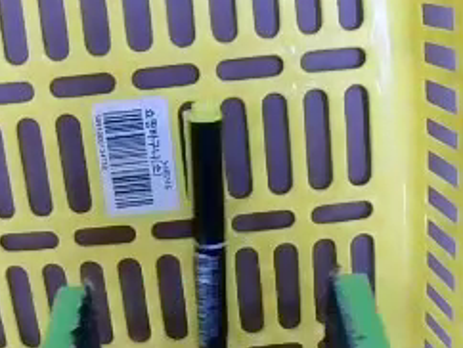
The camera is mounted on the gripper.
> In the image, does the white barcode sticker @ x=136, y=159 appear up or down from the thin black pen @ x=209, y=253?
up
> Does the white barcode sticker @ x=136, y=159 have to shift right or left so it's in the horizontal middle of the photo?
right
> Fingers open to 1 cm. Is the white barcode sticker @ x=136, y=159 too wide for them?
yes
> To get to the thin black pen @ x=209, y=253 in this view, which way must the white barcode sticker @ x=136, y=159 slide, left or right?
right
